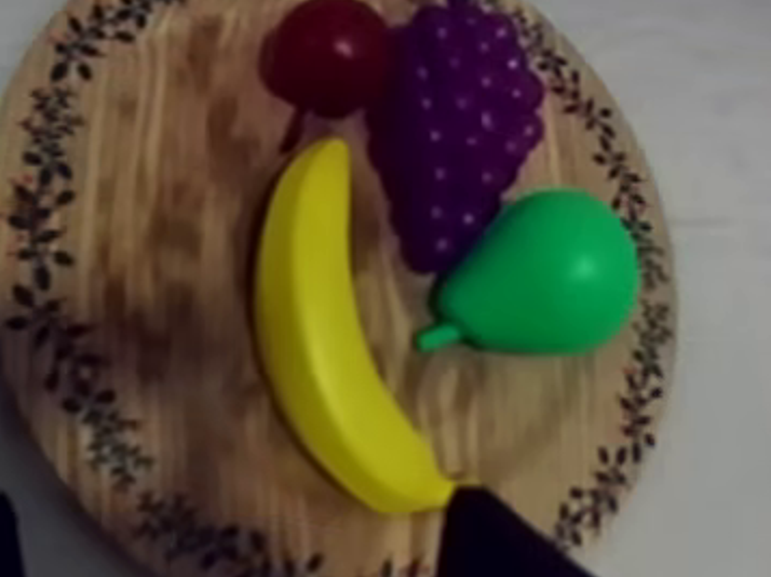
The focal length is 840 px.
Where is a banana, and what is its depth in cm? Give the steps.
Pixel: (348, 420)
Endpoints: (281, 178), (385, 510)
Apparent size = √((385 - 281)² + (510 - 178)²) = 348 px
Physical size ≈ 12.1 cm
Depth = focal length × physical size / apparent size = 840 × 12.1 / 348 = 29.2 cm
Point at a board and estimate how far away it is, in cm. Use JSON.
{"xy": [130, 160], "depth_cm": 29.5}
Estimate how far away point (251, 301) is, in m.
0.30
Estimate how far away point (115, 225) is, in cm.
28.8
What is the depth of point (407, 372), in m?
0.32
